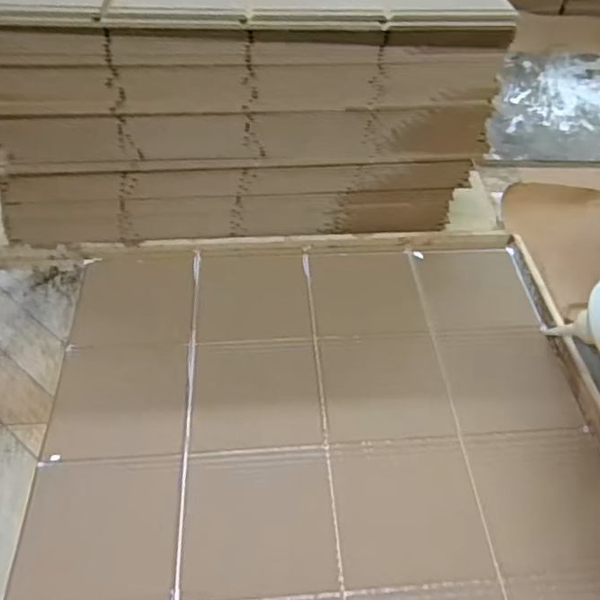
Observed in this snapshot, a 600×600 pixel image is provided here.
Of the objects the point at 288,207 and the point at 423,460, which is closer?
the point at 423,460

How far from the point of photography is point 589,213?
2.275 ft

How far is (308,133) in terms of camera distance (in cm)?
54.1

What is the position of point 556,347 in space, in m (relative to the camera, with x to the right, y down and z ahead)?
(0.234, 0.043, 0.534)

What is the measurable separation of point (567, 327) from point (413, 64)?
0.888 ft

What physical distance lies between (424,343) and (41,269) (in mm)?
385

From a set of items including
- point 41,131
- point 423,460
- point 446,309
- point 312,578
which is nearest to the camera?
point 312,578

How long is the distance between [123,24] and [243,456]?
1.133 ft

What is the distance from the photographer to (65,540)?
418mm

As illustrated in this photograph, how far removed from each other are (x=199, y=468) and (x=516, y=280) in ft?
1.176

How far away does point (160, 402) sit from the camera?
1.625ft

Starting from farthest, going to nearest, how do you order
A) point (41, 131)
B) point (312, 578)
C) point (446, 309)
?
point (446, 309), point (41, 131), point (312, 578)

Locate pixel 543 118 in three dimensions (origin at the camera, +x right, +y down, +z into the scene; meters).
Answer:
(0.341, -0.254, 0.815)

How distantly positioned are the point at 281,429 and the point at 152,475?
0.103 metres

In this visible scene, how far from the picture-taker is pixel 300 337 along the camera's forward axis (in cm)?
54.6

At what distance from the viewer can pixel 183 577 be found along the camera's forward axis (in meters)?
0.405

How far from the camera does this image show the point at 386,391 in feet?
1.683

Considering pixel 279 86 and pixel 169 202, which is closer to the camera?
pixel 279 86

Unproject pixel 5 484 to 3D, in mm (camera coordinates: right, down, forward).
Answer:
(-216, 136, 449)

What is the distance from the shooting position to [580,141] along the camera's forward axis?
30.64 inches

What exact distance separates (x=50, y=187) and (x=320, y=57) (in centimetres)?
27.5

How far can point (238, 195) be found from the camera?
583 millimetres

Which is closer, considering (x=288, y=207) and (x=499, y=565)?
(x=499, y=565)
